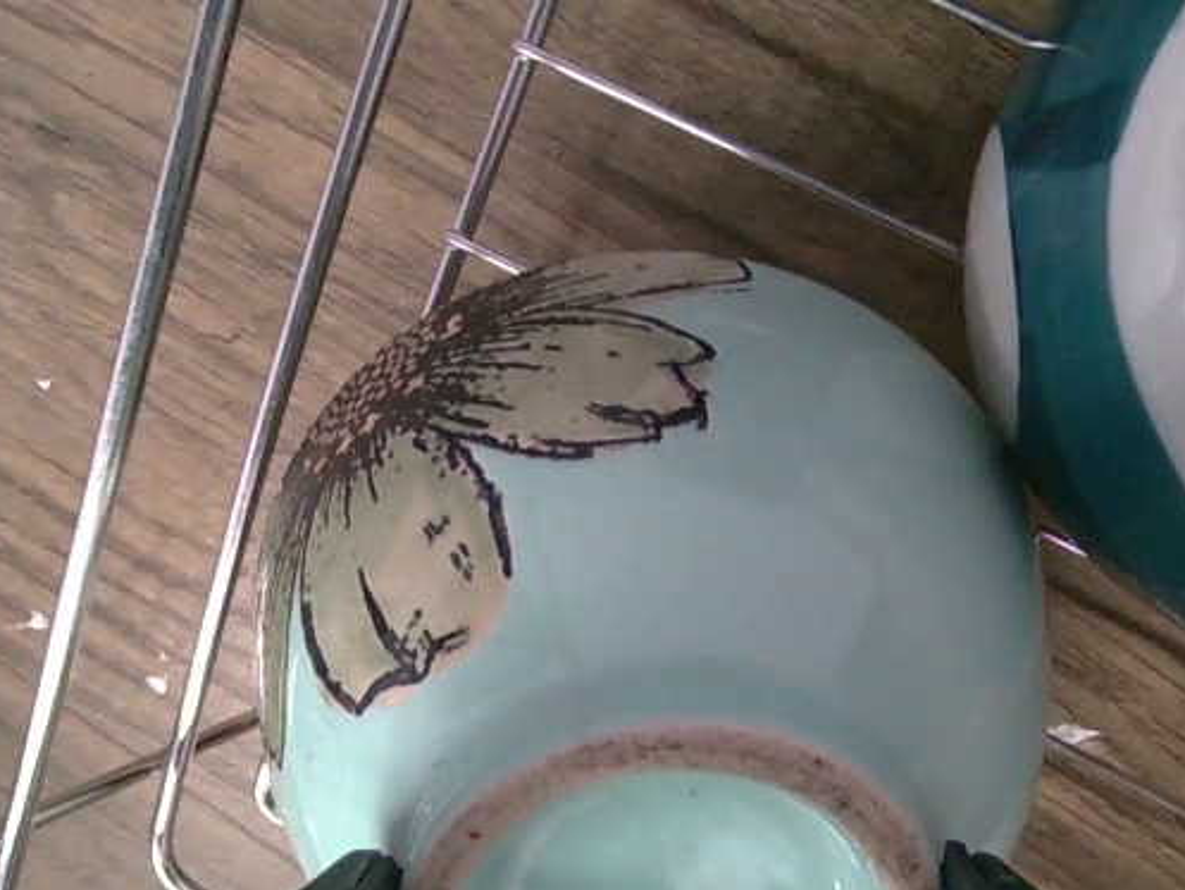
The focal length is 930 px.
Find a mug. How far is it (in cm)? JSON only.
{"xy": [652, 638], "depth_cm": 8.6}
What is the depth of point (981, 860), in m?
0.088
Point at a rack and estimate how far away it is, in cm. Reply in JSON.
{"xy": [292, 344], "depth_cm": 18.7}
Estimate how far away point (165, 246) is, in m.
0.185
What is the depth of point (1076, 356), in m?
0.096
